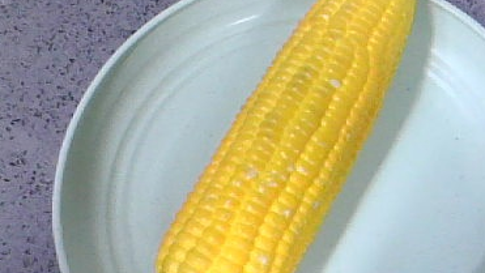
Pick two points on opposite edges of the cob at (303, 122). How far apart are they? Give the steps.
Real size ≈ 4.5 cm
Edges: (252, 93), (356, 153)
Size in the image = sqrt((356 - 252)^2 + (153 - 93)^2) = 120 px
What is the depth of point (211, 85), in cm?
28.7
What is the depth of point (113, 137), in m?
0.271
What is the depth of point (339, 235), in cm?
26.4
